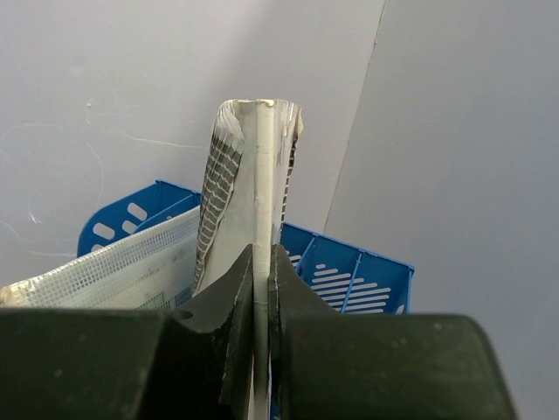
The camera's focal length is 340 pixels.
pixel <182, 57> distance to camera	45.7 cm
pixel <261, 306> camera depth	10.0 cm
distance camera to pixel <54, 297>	22.3 cm
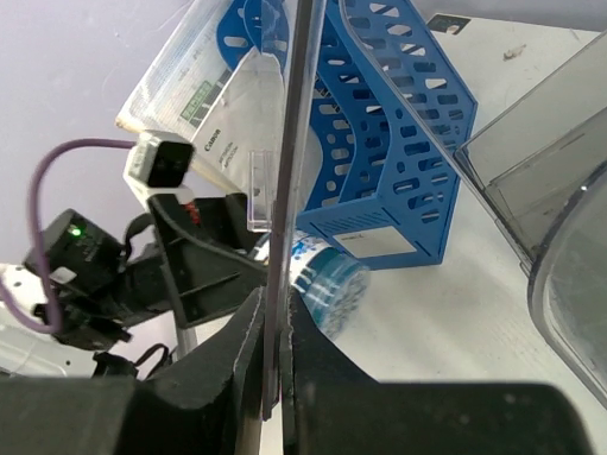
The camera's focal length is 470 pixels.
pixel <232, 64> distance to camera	58.9 cm
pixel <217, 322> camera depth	75.9 cm
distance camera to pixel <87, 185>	84.5 cm
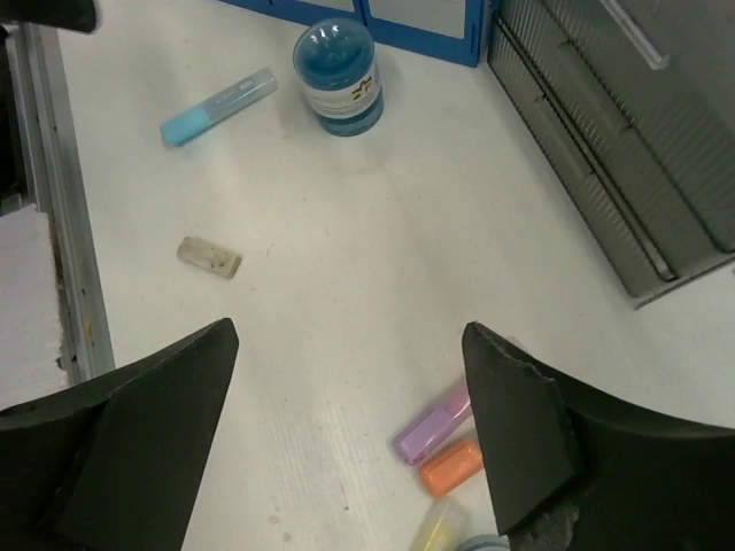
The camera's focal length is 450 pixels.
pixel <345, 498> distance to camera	32.4 cm
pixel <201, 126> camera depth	41.9 cm
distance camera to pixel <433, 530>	30.9 cm
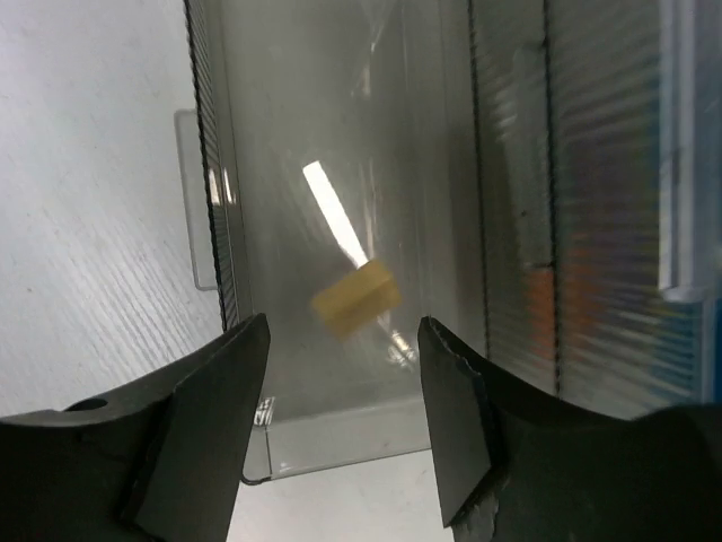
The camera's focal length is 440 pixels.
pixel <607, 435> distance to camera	4.2 cm
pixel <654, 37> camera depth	9.6 cm
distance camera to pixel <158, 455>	7.1 cm
